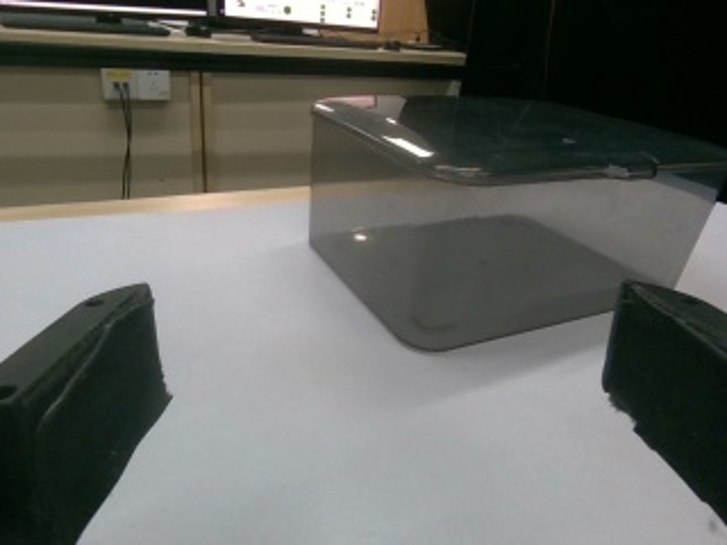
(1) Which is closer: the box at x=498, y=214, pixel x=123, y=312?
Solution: pixel x=123, y=312
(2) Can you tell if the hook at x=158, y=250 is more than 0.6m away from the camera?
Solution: no hook in view
